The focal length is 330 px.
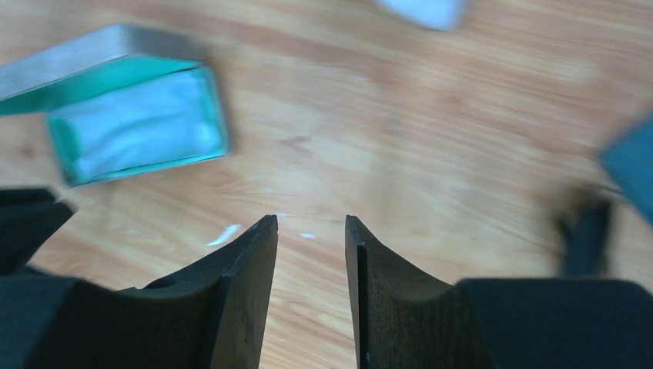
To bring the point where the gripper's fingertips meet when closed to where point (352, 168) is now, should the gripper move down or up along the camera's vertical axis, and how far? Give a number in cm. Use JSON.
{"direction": "up", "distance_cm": 2.9}

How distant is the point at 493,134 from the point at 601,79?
63 millimetres

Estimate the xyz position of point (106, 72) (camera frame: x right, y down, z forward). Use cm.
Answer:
(-12.6, -6.4, 19.1)

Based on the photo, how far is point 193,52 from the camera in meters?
0.23

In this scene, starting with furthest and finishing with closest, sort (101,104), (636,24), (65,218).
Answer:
(101,104) > (65,218) > (636,24)

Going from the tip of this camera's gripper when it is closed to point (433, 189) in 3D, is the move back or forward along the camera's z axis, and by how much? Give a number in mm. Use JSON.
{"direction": "forward", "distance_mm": 73}

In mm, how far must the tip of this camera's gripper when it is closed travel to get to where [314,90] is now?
115

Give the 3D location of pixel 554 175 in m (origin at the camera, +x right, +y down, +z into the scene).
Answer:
(0.143, -0.004, 0.203)

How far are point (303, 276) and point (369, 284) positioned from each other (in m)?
0.19

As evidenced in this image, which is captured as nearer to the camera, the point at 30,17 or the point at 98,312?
the point at 98,312

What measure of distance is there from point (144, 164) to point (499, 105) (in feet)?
0.87

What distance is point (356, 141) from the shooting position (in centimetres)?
22.8

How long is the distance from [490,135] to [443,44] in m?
0.06

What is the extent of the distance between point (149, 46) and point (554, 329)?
0.21m

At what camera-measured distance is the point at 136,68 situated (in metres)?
0.20

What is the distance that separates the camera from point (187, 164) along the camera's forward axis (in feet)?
0.82

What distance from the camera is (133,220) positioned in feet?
0.95

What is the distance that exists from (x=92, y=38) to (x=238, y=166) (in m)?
0.12

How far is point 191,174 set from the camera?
0.27 meters

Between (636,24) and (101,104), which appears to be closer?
(636,24)

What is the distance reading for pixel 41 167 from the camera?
302mm

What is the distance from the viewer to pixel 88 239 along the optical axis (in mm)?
306

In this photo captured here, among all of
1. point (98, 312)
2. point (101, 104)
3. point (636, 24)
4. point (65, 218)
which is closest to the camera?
point (98, 312)

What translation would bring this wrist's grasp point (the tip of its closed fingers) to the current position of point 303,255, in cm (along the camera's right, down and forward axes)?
(-1.0, 3.7, 10.7)

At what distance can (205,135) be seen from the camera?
0.24 metres

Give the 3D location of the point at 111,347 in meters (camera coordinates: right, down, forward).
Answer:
(-0.026, 0.020, 0.040)

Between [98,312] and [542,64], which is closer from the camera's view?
[98,312]
